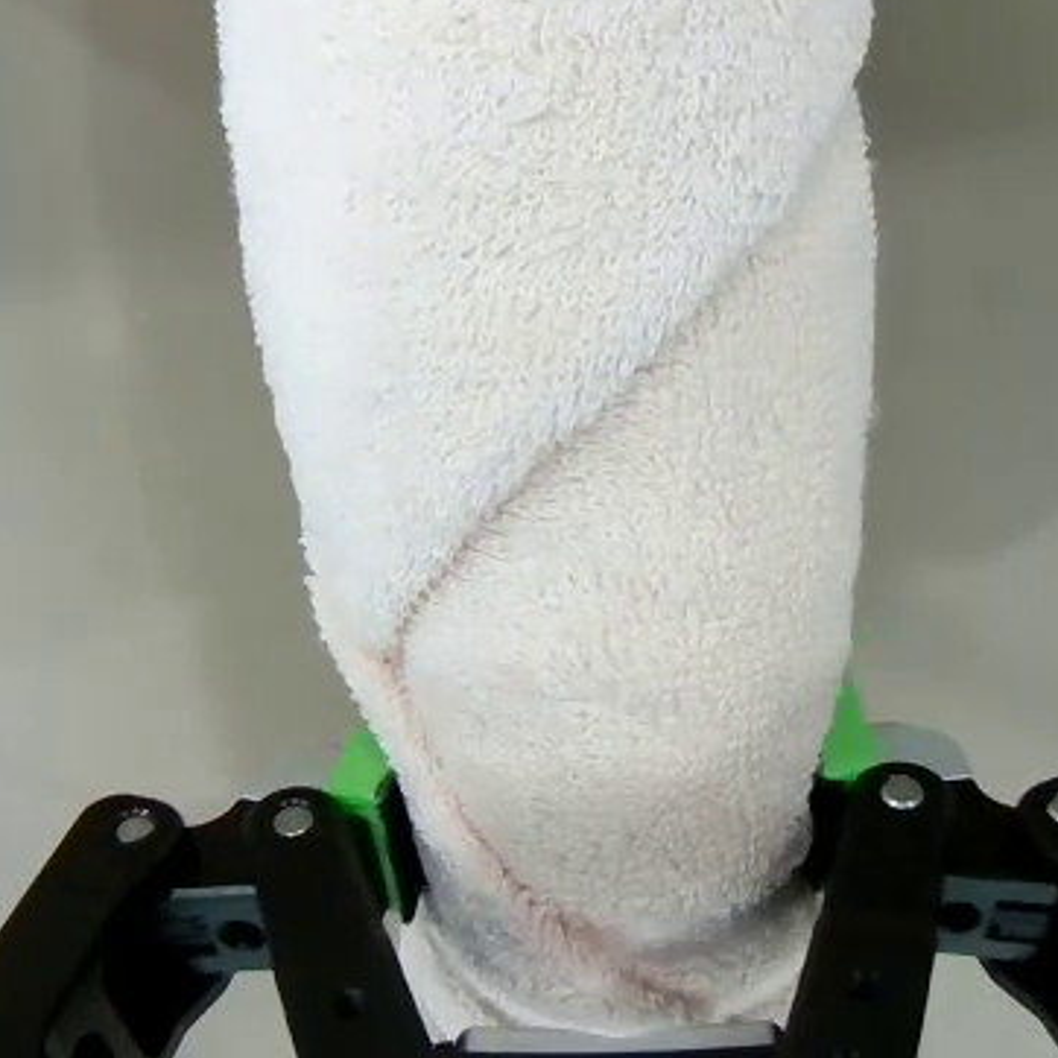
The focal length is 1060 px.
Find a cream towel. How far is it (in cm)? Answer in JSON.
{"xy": [559, 331], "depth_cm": 9.3}
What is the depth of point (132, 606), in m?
0.175
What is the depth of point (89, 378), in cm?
16.6
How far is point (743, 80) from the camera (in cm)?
9.1
